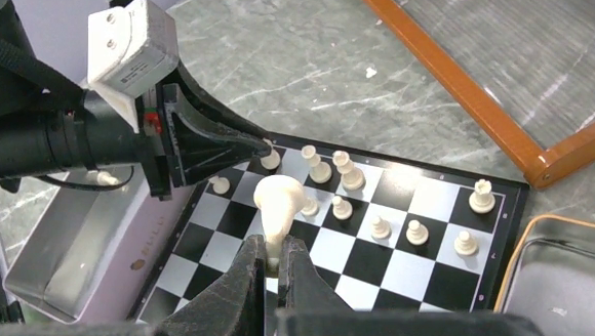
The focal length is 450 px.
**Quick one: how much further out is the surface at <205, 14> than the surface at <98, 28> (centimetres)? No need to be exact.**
about 34 centimeters

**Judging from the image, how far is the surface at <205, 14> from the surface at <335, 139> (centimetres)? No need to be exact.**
about 29 centimeters

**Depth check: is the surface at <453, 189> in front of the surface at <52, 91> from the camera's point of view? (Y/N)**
N

